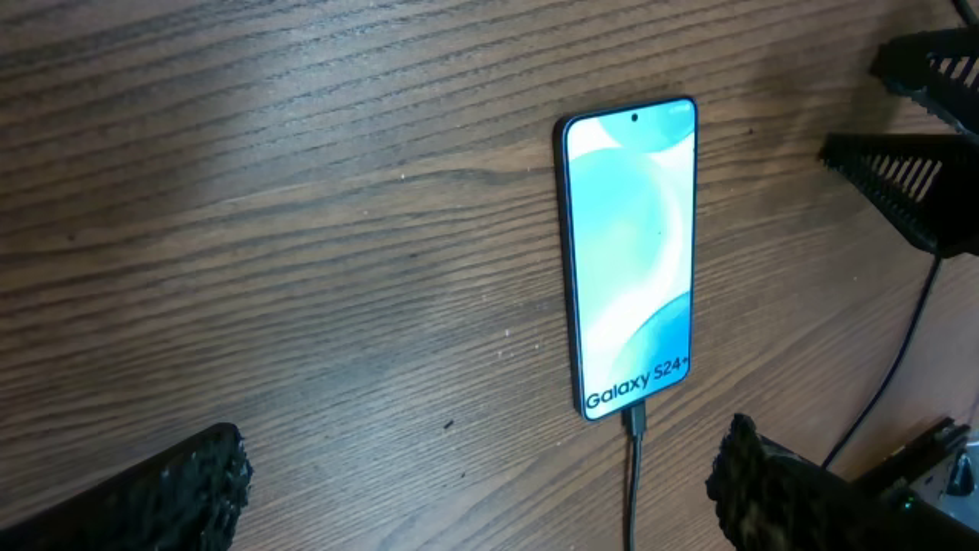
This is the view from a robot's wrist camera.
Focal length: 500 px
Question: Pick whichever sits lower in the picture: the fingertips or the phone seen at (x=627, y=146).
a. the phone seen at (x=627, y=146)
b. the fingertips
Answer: b. the fingertips

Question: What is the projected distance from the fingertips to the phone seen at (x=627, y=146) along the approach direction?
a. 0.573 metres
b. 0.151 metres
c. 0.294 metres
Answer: b. 0.151 metres

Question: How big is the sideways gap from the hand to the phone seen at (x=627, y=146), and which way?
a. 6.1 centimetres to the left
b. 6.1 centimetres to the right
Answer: b. 6.1 centimetres to the right

